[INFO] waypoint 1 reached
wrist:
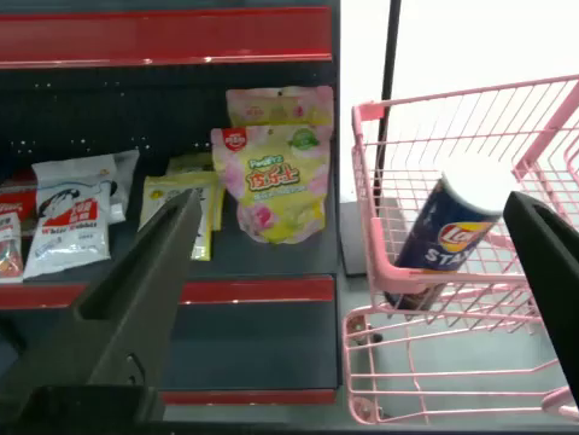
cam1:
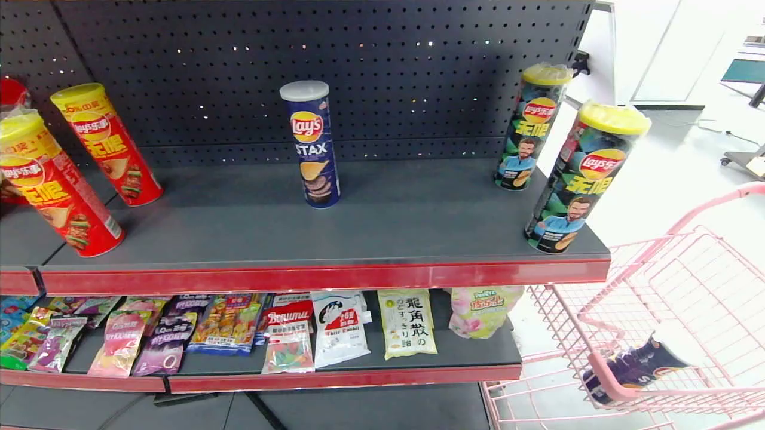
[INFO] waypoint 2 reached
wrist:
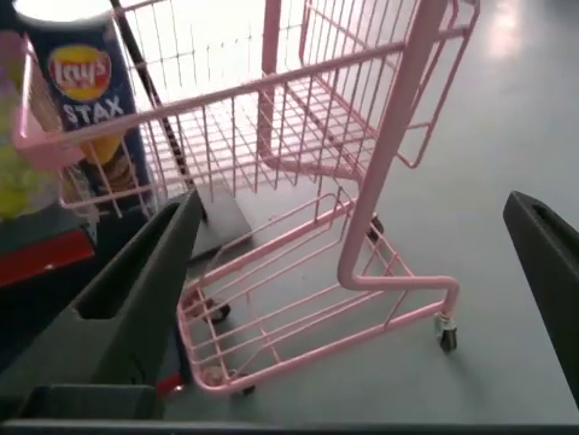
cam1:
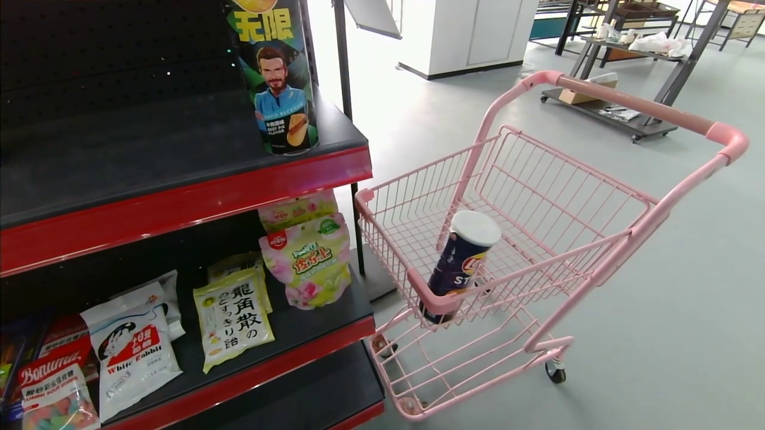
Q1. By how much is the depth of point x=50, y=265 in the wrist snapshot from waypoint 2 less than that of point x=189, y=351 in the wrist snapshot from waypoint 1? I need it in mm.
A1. 379 mm

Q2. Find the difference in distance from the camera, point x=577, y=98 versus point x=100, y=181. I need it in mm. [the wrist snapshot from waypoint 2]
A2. 1195 mm

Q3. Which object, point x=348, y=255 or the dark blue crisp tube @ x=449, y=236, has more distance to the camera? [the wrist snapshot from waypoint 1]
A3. Point x=348, y=255

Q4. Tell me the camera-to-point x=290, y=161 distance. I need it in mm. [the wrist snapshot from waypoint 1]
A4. 578 mm

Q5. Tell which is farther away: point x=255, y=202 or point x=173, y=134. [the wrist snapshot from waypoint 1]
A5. Point x=173, y=134

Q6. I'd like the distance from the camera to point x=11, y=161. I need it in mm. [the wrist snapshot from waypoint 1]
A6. 848 mm

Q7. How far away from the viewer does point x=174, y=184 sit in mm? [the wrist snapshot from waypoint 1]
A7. 745 mm

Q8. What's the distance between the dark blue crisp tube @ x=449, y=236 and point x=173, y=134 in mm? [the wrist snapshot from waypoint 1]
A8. 602 mm

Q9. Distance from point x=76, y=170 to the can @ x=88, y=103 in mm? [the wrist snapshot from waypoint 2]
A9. 76 mm

